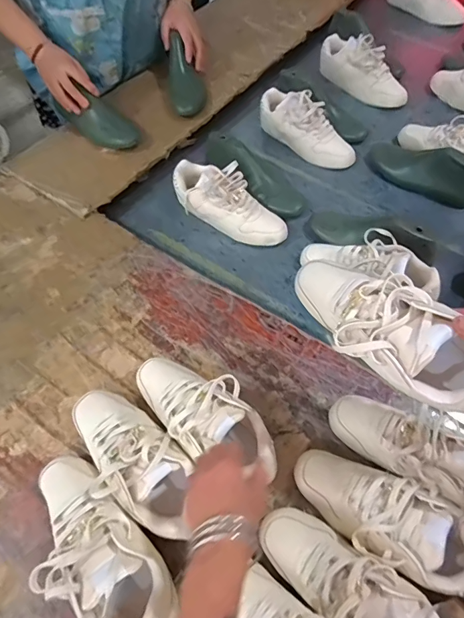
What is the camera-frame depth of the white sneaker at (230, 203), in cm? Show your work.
Opposite edges: (188, 160), (259, 246)
Real size parallel to the image plane ≈ 22.9 cm
Size in the image = √((259 − 188)² + (246 − 160)²) = 112 px
Focal length ≈ 410 px
Depth = focal length × real size / size in the image = 410 × 22.9 / 112 = 83.8 cm
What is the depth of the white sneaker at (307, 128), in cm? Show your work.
Opposite edges: (262, 94), (356, 160)
Real size parallel to the image plane ≈ 27.6 cm
Size in the image = √((356 − 262)² + (160 − 94)²) = 115 px
Depth = focal length × real size / size in the image = 410 × 27.6 / 115 = 98.4 cm
